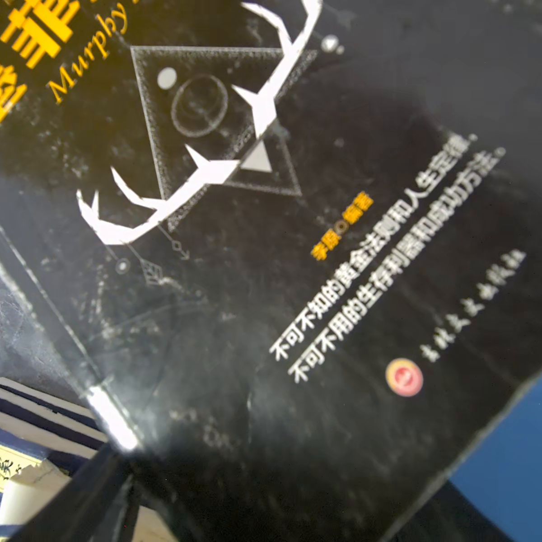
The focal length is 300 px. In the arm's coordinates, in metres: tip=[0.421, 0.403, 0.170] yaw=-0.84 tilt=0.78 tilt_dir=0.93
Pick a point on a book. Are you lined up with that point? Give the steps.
Book: at (308, 215)
Going straight down, the gripper lands at: (254, 435)
Offset right in the picture ≈ 0.020 m
Offset up in the picture ≈ 0.052 m
Picture right, in the arm's axes = (cos(yaw), sin(yaw)) = (cos(-0.84), sin(-0.84)) = (0.667, -0.745)
Picture up, in the arm's axes = (-sin(yaw), cos(yaw)) = (0.745, 0.667)
Move = offset right * picture right + offset up * picture up = 0.020 * (0.667, -0.745) + 0.052 * (0.745, 0.667) = (0.052, 0.020) m
Goal = tip + move = (0.421, 0.403) + (0.052, 0.020) = (0.473, 0.423) m
Length of the move = sqrt(0.052^2 + 0.020^2) = 0.056 m
Lined up (within 0.02 m)? 0.056 >= 0.02, so no
